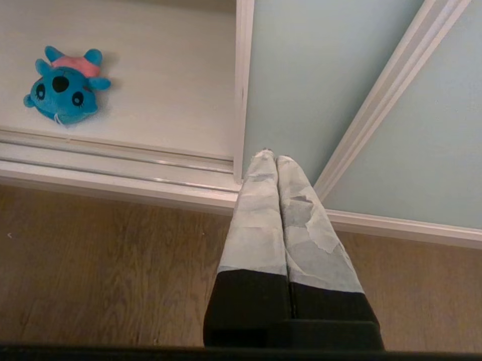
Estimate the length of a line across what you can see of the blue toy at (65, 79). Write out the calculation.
Real span ≈ 13.8 cm
Edges: (35, 64), (95, 95)
Span in the image = sqrt((95 - 35)^2 + (95 - 64)^2) = 68 px
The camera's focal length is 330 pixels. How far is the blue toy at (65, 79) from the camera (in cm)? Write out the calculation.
Distance = focal length * real span / span in the image = 330 * 13.8 / 68 = 67.0 cm
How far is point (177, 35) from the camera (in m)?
0.79
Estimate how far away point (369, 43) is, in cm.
31.7
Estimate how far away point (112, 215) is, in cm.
69.1
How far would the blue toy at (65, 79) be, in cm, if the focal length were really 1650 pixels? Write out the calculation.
Distance = focal length * real span / span in the image = 1650 * 13.8 / 68 = 334.9 cm
